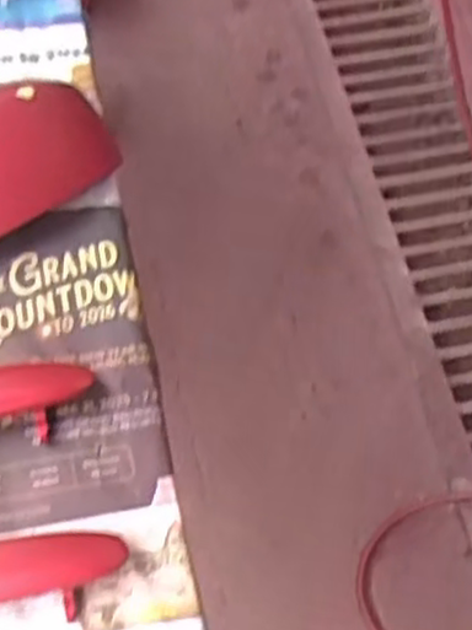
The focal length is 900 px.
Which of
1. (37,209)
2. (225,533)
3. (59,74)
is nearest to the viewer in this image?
(37,209)

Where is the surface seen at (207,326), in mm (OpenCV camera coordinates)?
(-47, 20, 1468)

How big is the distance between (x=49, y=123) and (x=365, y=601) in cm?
84.2

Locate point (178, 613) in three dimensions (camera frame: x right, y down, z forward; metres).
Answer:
(-0.035, 0.184, 0.542)

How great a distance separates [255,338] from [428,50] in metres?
0.772

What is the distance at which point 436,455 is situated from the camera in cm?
138.4

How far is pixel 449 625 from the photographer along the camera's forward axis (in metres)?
1.239

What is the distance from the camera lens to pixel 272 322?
1482mm

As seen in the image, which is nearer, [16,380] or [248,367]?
[16,380]

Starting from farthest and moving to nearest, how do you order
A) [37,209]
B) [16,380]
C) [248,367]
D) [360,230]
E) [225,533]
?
[360,230] → [248,367] → [225,533] → [37,209] → [16,380]

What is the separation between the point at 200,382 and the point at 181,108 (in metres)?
0.561

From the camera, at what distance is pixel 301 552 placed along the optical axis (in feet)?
4.285

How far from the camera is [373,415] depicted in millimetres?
1426

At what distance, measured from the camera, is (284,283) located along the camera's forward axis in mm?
1525

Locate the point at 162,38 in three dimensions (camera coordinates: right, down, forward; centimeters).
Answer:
(-14.0, -52.2, 177.2)

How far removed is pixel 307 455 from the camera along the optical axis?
1.390 metres

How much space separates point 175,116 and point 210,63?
0.541 ft

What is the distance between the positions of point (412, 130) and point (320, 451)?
2.242 feet

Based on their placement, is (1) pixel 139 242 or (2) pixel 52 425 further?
(1) pixel 139 242

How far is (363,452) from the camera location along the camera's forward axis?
54.78 inches

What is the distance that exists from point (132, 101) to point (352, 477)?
2.546 feet

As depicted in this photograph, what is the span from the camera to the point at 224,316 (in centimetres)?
148.3

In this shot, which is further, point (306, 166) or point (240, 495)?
point (306, 166)
